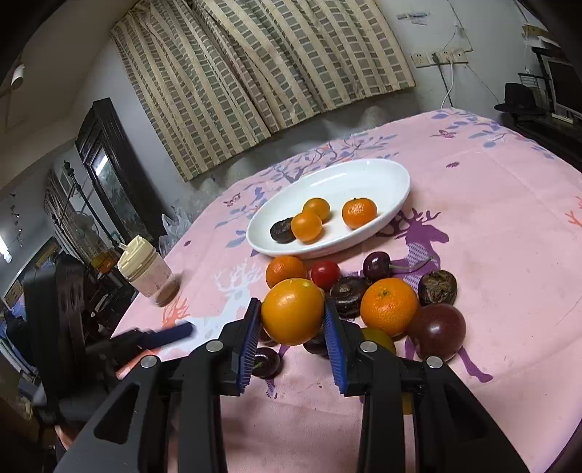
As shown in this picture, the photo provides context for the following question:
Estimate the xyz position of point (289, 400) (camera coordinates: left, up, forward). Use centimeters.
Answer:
(0.2, -11.7, 14.3)

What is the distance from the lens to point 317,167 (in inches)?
20.57

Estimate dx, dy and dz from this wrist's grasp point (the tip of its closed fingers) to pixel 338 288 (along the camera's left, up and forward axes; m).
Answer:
(-0.040, 0.000, 0.067)

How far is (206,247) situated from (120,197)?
149.2cm

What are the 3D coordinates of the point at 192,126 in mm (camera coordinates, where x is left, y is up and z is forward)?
(582, 705, 1067)

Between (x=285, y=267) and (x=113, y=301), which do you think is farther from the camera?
(x=113, y=301)

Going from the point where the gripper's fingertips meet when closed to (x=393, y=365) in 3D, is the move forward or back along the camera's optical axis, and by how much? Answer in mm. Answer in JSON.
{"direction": "back", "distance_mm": 67}

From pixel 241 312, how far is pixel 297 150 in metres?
1.080

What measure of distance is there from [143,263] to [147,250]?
0.084 ft

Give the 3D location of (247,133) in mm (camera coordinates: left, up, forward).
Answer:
(230, 584, 1025)

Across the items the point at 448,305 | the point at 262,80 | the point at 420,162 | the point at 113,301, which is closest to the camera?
the point at 448,305

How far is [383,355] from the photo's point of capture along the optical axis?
0.068 m

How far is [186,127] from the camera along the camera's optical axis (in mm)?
1050

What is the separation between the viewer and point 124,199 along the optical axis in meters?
1.333

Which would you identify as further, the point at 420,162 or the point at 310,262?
the point at 420,162

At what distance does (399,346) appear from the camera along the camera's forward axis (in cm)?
14.2

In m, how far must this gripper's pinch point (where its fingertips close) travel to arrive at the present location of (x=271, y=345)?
0.091

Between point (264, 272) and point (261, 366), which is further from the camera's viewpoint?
point (264, 272)

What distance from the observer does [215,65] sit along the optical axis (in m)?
0.765

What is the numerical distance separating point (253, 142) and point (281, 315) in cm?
111.9

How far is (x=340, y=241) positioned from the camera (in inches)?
8.50

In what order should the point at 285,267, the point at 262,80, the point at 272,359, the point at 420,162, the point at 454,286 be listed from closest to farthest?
1. the point at 454,286
2. the point at 272,359
3. the point at 285,267
4. the point at 420,162
5. the point at 262,80

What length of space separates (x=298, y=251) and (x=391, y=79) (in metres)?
0.991

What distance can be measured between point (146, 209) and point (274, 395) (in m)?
1.678

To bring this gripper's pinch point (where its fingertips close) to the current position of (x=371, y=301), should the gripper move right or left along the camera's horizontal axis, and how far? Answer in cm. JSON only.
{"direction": "right", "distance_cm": 5.5}

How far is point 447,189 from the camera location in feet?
0.807

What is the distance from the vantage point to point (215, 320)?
0.866ft
